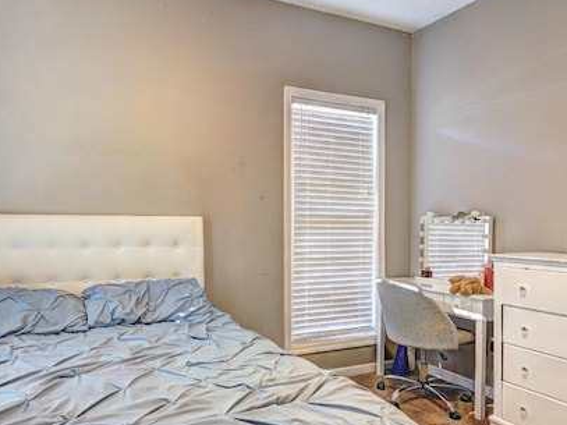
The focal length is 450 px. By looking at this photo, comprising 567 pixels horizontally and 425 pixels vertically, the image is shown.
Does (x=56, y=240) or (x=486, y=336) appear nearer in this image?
(x=56, y=240)

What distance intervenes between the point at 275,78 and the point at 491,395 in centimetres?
268

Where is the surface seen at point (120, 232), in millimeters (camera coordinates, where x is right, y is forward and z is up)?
(-1034, 2750, -123)

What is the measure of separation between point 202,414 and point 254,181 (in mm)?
2174

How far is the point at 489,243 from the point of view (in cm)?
335

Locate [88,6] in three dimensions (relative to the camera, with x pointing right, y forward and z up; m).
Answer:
(-1.23, 2.74, 1.30)

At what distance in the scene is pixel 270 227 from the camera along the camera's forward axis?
3.38 meters

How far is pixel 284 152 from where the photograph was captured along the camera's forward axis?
3428 millimetres

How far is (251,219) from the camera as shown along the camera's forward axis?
10.8ft

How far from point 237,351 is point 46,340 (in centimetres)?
92

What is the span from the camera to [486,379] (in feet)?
10.6

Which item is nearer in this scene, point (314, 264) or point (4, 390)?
point (4, 390)

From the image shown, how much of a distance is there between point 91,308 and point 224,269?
1.05 m

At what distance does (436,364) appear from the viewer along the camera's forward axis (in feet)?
11.4

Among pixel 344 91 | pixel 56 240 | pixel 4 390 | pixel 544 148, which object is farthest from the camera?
pixel 344 91

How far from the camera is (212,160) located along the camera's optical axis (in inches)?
124

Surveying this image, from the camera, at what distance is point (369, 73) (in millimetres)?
3834

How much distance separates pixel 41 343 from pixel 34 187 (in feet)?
3.42

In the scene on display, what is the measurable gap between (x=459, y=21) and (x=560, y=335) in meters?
2.38

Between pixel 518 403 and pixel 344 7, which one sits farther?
pixel 344 7

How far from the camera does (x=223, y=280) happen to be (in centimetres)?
319

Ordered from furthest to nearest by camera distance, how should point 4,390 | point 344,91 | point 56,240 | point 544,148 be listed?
point 344,91 → point 544,148 → point 56,240 → point 4,390

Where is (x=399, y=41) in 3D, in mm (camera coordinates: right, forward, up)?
(967, 3995, 1459)
